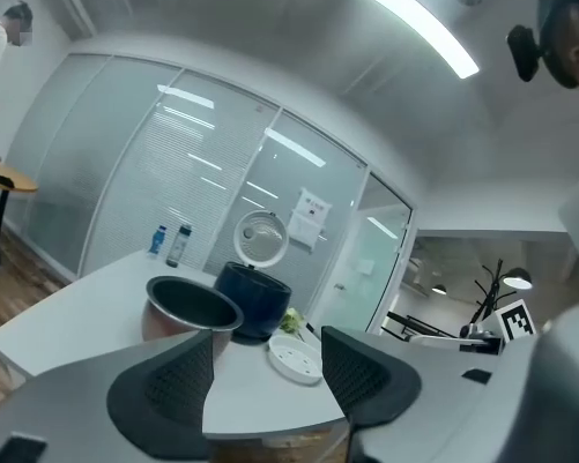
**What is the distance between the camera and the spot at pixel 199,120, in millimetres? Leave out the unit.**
1319

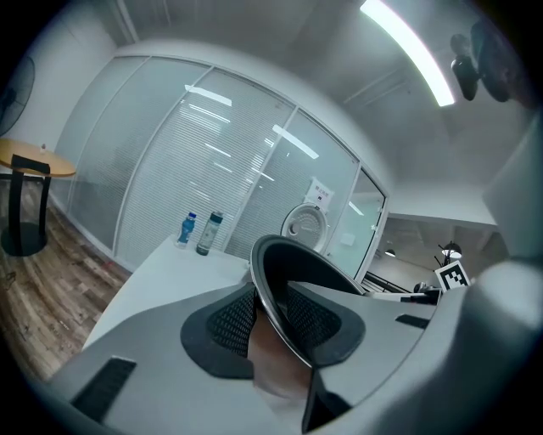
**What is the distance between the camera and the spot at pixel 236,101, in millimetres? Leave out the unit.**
1007

